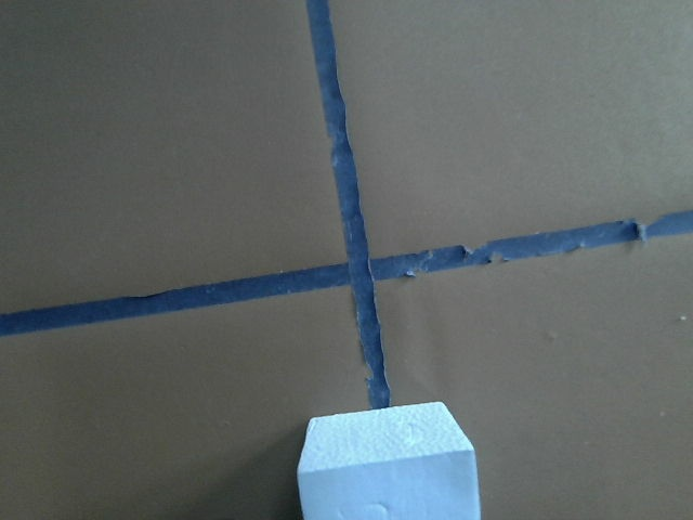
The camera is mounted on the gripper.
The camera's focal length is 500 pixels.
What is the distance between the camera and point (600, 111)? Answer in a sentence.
Its depth is about 0.226 m.
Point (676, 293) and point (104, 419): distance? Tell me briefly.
Just about 0.261 m.
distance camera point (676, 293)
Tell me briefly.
0.224 m.
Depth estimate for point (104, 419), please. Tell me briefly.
Around 0.222 m.
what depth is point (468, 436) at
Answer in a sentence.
It's roughly 0.222 m from the lens.
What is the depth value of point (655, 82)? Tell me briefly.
0.226 m or so.
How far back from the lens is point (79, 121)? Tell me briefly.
Close to 0.226 m.
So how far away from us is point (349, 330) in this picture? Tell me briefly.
Depth: 0.223 m.
